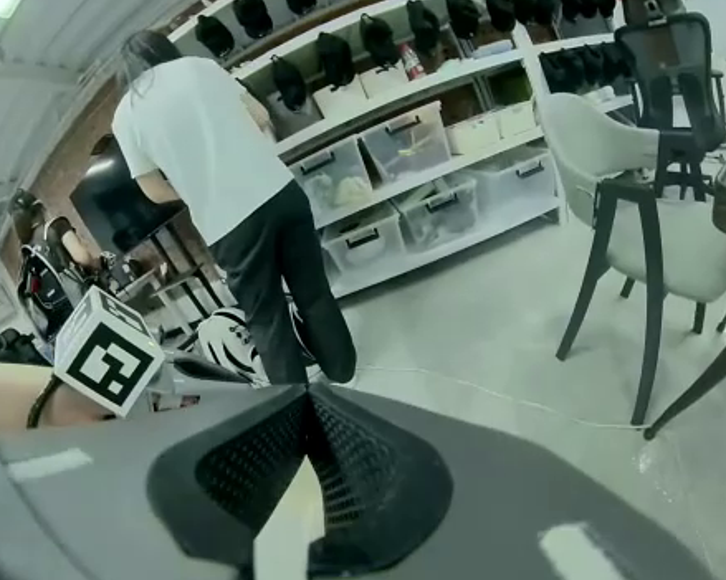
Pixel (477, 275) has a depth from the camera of 1.3 m.
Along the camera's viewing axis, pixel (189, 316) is 2.1 m out.
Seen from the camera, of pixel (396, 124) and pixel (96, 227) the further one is pixel (96, 227).
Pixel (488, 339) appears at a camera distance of 1.0 m.
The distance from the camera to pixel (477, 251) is 1.5 m.
